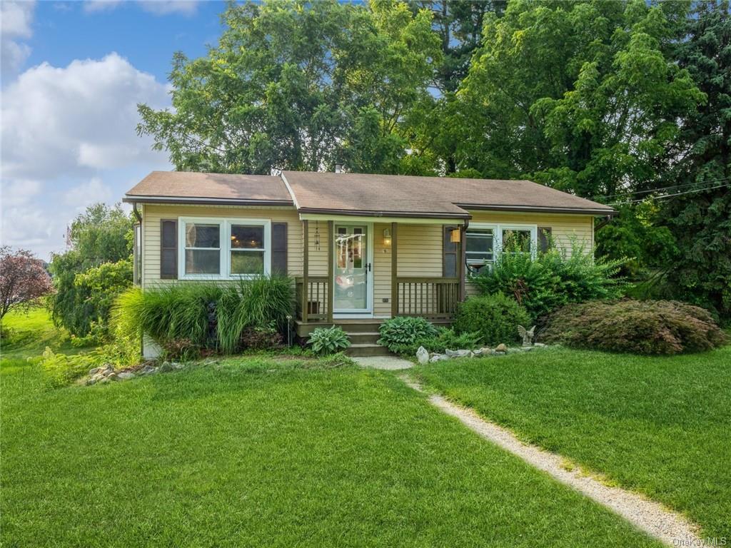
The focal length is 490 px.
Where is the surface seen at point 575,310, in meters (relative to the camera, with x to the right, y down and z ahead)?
(4.28, 0.74, 9.93)

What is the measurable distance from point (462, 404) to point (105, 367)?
5764mm

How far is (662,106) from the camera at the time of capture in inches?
612

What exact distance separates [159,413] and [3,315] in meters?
14.7

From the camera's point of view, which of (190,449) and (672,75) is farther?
(672,75)

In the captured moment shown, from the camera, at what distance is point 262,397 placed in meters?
6.04

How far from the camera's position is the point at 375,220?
31.7ft

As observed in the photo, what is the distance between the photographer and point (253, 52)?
1905cm

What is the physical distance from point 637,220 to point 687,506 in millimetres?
14544

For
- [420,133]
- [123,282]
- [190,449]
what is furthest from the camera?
[420,133]

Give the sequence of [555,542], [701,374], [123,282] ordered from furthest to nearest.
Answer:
1. [123,282]
2. [701,374]
3. [555,542]

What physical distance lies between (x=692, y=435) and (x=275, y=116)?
16.5 m

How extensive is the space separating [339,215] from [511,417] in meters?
5.30

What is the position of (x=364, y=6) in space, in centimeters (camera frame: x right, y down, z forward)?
(-5, -1276, 2316)

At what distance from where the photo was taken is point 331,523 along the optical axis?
10.4ft

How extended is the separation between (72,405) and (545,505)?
5499 millimetres

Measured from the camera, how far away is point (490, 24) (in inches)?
765

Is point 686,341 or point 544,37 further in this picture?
point 544,37

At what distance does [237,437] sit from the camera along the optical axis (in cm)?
475

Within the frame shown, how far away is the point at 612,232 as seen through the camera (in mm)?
15234

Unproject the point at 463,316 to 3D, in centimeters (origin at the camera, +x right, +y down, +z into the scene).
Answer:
(199, 86, 984)

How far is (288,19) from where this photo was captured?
62.4 ft

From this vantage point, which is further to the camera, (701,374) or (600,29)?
(600,29)
